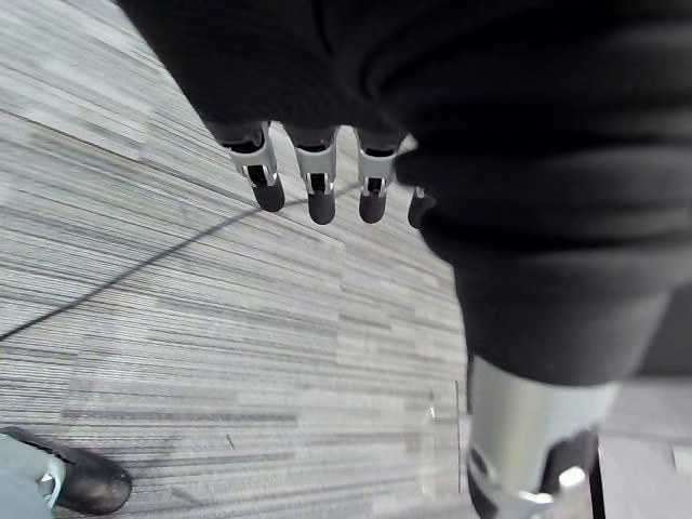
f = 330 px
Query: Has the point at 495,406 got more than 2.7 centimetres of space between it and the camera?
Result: yes
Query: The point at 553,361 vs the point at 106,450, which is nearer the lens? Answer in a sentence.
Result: Comparing the point at 553,361 and the point at 106,450, the smaller distance from the camera belongs to the point at 553,361.
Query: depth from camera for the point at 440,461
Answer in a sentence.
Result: In this image, the depth of the point at 440,461 is roughly 87.2 centimetres.
